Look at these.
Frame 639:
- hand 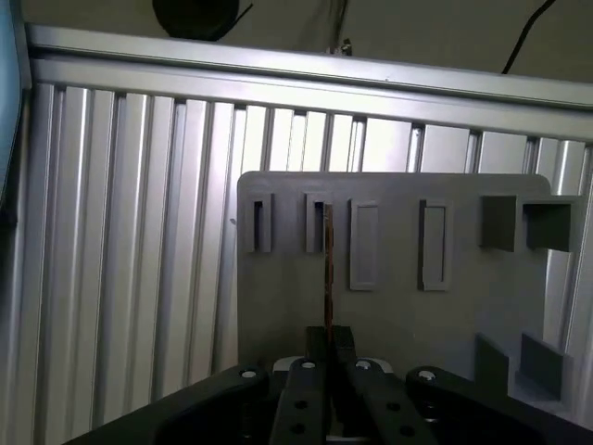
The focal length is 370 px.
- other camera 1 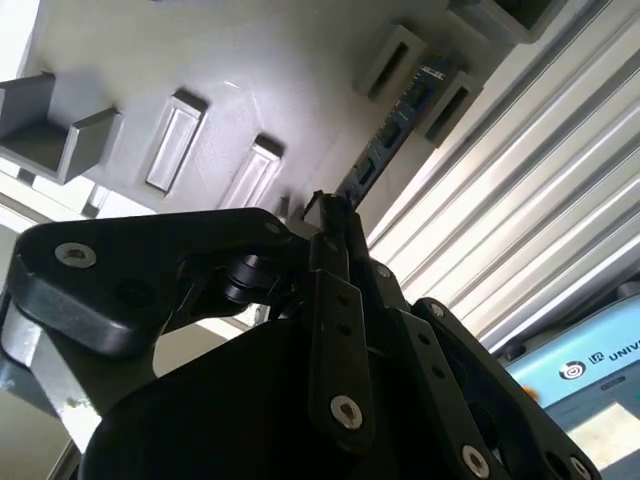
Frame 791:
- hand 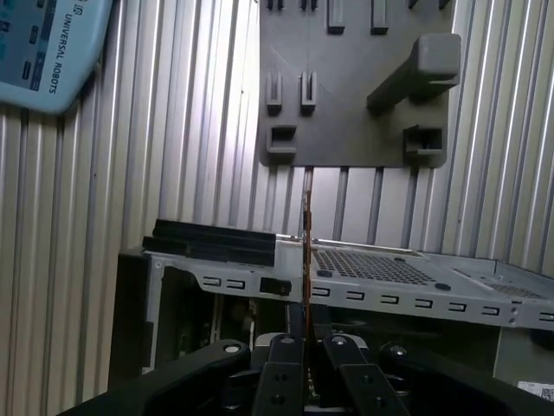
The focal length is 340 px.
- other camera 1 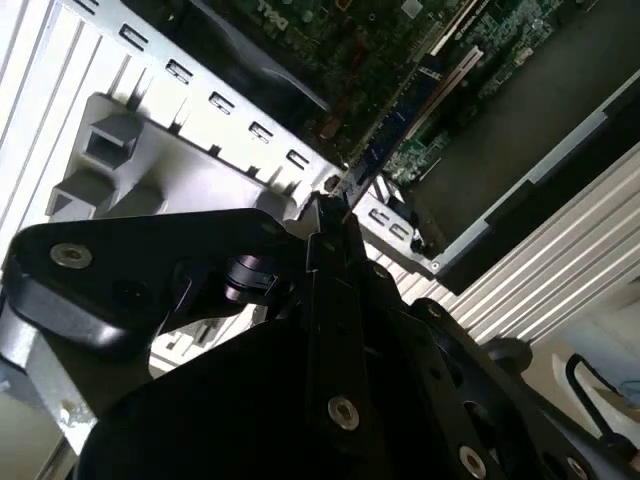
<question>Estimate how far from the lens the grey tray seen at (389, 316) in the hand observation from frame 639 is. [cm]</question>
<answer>24.2 cm</answer>
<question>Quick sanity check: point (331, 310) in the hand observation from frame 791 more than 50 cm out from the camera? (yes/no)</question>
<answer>no</answer>
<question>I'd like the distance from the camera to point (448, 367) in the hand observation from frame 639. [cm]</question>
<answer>24.6 cm</answer>
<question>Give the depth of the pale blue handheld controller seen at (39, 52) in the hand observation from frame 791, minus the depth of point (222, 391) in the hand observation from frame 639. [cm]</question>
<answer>23.9 cm</answer>
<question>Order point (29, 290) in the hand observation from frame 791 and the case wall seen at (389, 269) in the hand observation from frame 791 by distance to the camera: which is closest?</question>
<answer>the case wall seen at (389, 269) in the hand observation from frame 791</answer>
